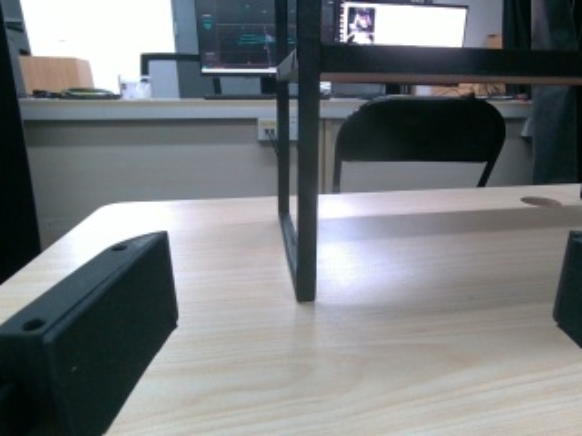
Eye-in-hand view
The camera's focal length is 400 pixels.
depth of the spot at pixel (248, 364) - 201mm.
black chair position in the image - (417, 137)
